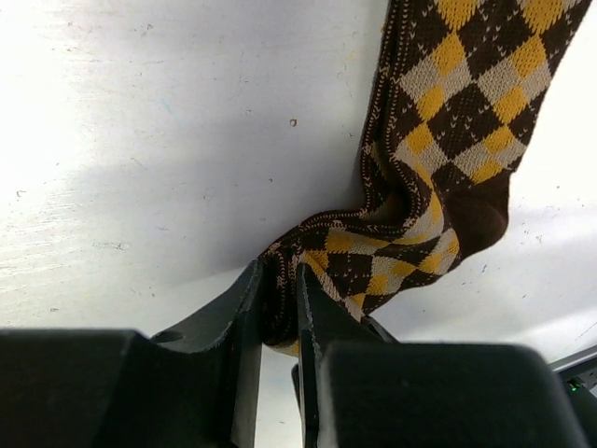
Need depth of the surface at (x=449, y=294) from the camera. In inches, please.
9.1 in
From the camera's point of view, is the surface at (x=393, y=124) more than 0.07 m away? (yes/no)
Yes
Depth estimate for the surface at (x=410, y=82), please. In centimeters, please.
12.8 cm
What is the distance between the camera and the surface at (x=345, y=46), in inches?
4.7 in
